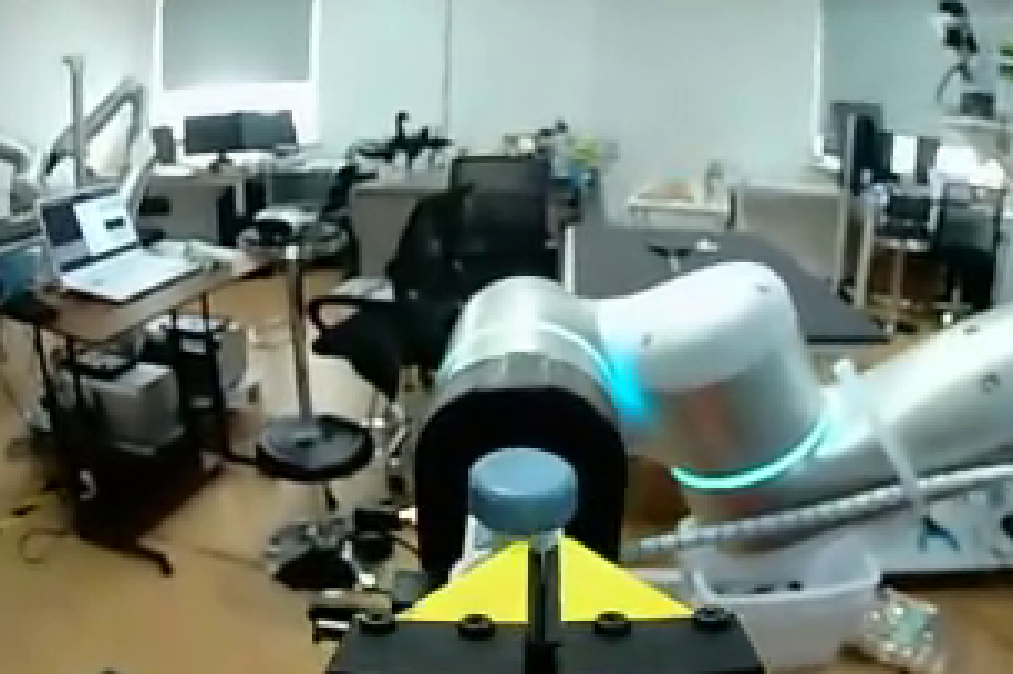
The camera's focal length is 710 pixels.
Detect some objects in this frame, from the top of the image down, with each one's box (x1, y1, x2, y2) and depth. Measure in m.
computer monitor: [827, 100, 890, 186]; 4.388 m
computer monitor: [239, 110, 299, 153]; 5.082 m
computer monitor: [183, 113, 246, 156]; 5.099 m
black office chair: [448, 156, 555, 292]; 2.966 m
silver laptop: [40, 189, 193, 302]; 1.735 m
black office chair: [306, 189, 465, 495]; 1.908 m
black office chair: [933, 196, 1003, 315]; 3.974 m
black round stool: [252, 242, 375, 591]; 1.710 m
white plastic bin: [684, 531, 880, 671]; 1.275 m

